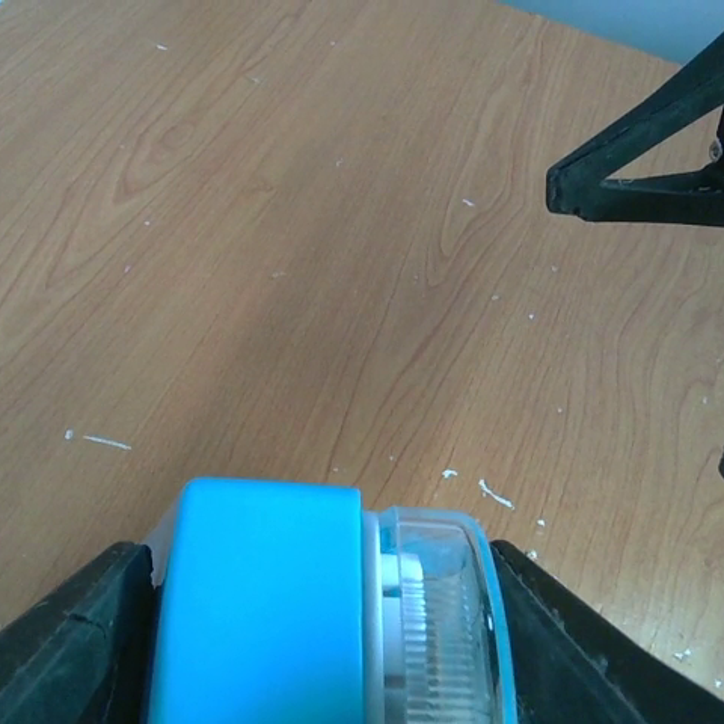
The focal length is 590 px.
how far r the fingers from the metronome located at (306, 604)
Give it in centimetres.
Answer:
The fingertips are 2.4 centimetres from the metronome located at (306, 604).
